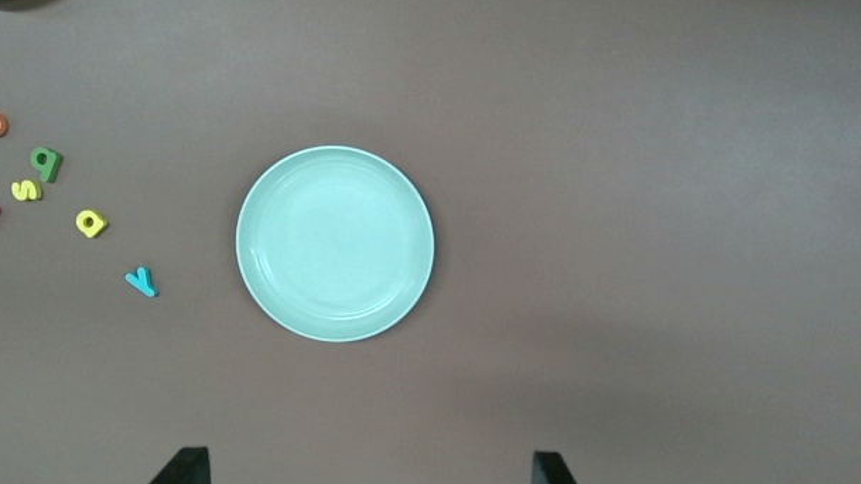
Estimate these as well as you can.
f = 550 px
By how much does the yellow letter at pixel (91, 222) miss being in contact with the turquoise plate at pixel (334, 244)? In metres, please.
0.142 metres
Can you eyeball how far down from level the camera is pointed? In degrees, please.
81°
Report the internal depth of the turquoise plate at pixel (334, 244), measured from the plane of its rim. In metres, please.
0.018 metres
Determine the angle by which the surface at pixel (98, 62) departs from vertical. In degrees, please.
90°
